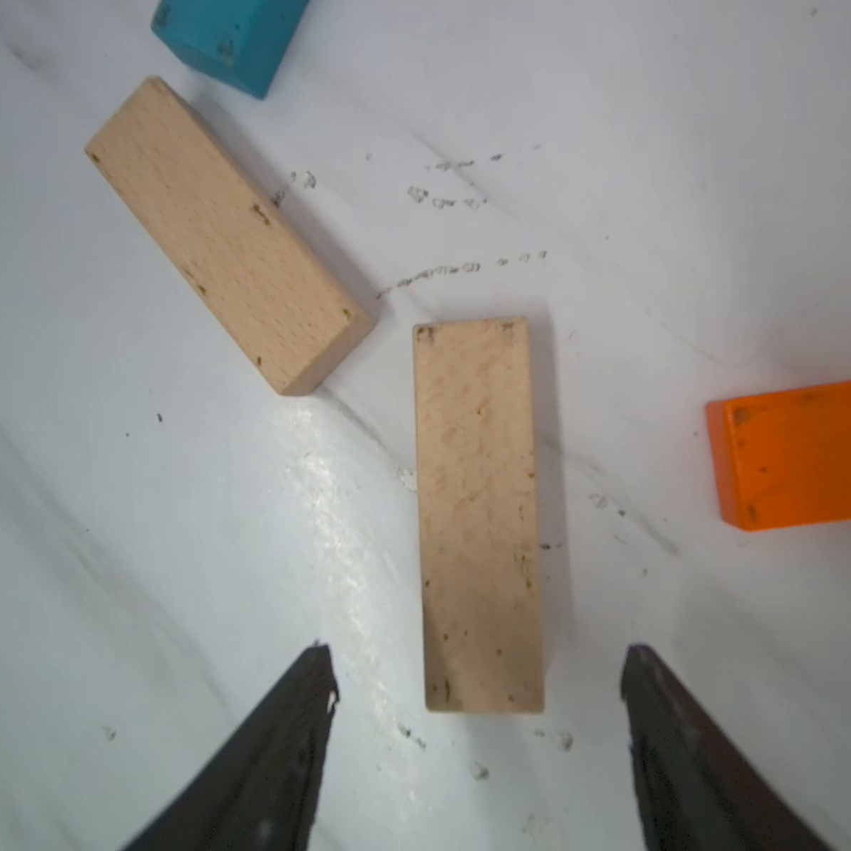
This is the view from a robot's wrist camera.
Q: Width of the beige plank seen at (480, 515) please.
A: I'd estimate 2.9 cm.
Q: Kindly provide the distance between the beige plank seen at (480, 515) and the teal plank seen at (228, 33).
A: My estimate is 13.5 cm.
